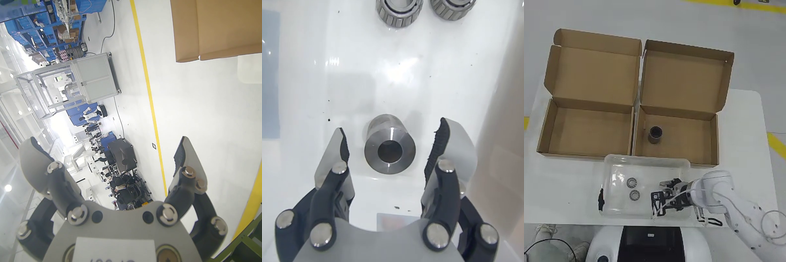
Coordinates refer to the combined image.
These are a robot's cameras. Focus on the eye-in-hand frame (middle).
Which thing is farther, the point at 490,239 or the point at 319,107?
the point at 319,107

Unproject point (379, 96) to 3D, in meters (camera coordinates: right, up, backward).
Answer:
(-0.015, 0.033, -0.150)

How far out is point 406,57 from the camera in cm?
14.1

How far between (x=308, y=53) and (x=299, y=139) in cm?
8.5

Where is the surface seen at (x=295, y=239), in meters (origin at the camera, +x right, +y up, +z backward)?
(-0.042, -0.047, -0.063)

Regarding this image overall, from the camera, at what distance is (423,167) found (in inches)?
7.00

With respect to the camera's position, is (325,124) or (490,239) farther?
(325,124)

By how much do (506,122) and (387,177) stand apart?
13.2cm

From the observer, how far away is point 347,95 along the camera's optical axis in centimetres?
14.7

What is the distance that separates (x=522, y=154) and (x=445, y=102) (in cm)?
7.9

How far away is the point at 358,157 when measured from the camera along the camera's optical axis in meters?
0.166

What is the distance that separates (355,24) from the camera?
0.426 ft

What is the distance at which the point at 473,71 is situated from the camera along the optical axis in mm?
150

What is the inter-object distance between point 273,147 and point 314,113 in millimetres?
62

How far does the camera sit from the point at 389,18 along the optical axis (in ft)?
0.397

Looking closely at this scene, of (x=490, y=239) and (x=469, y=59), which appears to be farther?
(x=469, y=59)

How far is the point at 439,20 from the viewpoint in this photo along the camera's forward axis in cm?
13.4
